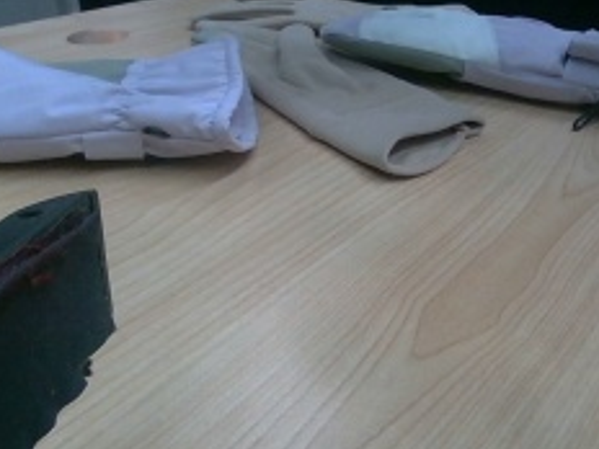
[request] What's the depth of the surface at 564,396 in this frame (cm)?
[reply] Somewhere near 16.1 centimeters.
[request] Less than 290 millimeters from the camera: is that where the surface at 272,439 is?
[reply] Yep.
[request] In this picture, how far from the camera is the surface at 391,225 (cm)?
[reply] Roughly 23.3 centimeters from the viewpoint.
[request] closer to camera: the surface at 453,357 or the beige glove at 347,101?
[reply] That's the surface at 453,357.
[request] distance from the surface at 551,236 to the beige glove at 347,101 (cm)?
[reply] Looks like 14.3 centimeters.
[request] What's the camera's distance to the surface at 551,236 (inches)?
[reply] Estimated at 8.9 inches.
